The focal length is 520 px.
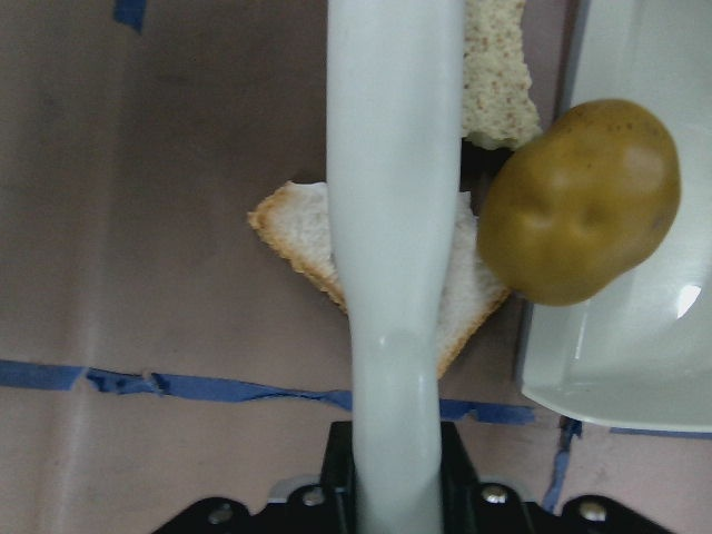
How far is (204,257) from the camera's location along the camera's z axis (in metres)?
0.208

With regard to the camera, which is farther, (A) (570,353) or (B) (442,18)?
(A) (570,353)

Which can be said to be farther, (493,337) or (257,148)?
(493,337)

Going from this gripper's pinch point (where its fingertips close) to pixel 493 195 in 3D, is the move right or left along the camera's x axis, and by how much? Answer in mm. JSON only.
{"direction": "right", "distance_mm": 41}

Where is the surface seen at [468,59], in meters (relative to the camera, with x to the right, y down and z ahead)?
(0.043, -0.081, 0.200)

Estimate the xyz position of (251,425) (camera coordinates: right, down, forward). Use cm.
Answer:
(-4.6, 6.8, 22.4)

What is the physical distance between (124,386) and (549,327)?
19.3cm

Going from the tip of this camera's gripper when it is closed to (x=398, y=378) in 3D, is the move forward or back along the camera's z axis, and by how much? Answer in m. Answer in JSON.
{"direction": "back", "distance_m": 0.021}

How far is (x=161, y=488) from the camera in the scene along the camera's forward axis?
21.7 centimetres

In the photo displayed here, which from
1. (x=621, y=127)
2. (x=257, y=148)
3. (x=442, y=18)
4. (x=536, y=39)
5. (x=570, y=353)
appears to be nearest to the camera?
(x=442, y=18)

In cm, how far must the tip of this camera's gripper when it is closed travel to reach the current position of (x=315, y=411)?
7.8

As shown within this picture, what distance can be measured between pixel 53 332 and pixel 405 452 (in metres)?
0.146

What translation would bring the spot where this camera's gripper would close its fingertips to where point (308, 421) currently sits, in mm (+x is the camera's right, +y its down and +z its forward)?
(-35, 10, 70)

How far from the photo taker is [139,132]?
196mm

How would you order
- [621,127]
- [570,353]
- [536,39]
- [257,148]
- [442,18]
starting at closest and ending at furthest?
[442,18] < [621,127] < [257,148] < [536,39] < [570,353]

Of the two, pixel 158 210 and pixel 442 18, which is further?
pixel 158 210

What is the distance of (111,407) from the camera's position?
0.680 feet

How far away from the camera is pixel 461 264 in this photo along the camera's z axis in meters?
0.216

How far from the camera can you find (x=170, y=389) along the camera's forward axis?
0.213 m

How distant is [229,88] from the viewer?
20.1 centimetres

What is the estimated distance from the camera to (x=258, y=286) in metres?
0.215

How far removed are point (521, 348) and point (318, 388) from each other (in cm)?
10.2

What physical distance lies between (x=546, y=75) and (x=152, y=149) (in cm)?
17.6

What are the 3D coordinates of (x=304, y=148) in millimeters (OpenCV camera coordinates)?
(-22, -49, 211)

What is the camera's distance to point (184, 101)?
0.648 ft

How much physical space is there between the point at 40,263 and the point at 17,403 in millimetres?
55

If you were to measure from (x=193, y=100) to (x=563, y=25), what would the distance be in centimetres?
16.9
